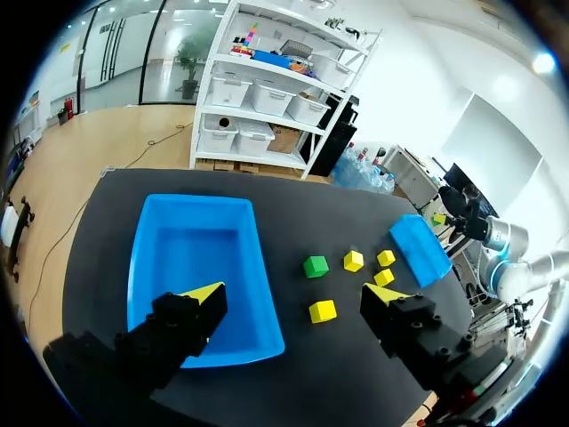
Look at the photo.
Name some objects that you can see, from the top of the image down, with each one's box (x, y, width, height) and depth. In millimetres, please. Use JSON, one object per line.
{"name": "white metal shelf", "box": [215, 53, 130, 45], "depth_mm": 919}
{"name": "white plastic bin", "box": [310, 54, 45, 36], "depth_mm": 1102}
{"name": "white plastic bin", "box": [211, 72, 41, 36], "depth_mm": 1052}
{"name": "white plastic bin", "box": [252, 79, 44, 38], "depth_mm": 1184}
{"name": "white plastic bin", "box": [287, 93, 44, 33], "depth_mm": 1323}
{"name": "white metal shelf", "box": [202, 95, 123, 40], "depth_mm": 1194}
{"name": "white plastic bin", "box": [198, 115, 40, 38], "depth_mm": 1283}
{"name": "white plastic bin", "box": [236, 119, 39, 38], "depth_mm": 1397}
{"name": "cardboard box", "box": [268, 124, 32, 30], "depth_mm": 1618}
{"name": "white metal shelf", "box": [196, 146, 111, 24], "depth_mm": 1748}
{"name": "plastic water bottle", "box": [384, 173, 11, 21], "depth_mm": 1834}
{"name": "blue plastic tray", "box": [127, 195, 157, 173], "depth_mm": 265}
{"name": "blue plastic tray", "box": [390, 214, 62, 74], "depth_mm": 410}
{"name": "yellow cube", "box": [377, 250, 19, 17], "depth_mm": 407}
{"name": "yellow cube", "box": [344, 251, 20, 21], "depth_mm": 353}
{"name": "green cube", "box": [303, 256, 26, 22], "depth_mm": 313}
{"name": "yellow cube", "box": [374, 269, 21, 17], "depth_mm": 358}
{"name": "yellow cube", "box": [309, 300, 28, 24], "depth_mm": 259}

